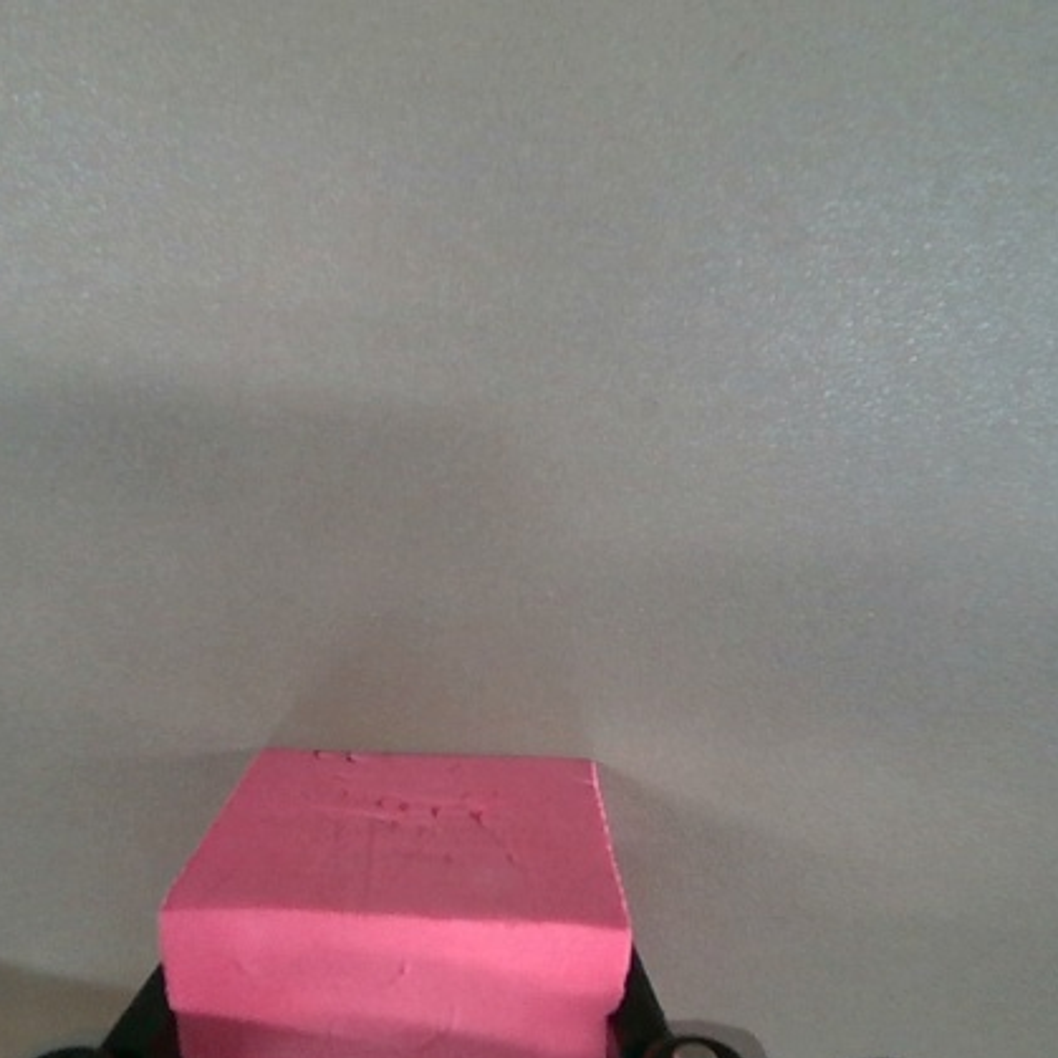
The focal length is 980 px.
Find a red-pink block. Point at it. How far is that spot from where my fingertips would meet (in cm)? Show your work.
Where the fingertips would meet: pixel (403, 965), depth ≈ 16.4 cm
Red-pink block: pixel (397, 933), depth ≈ 12.1 cm
Ahead = object depth - fingertip depth = 12.1 - 16.4 = -4.3 cm
Right of the fingertips ≈ 0.2 cm
Down from the fingertips ≈ -2.0 cm
Total distance = sqrt(ahead^2 + right^2 + down^2) = sqrt((-4.3)^2 + 0.2^2 + (-2.0)^2) = 4.7 cm
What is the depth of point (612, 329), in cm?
15.9
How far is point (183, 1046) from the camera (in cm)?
13.0
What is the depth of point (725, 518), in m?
0.166
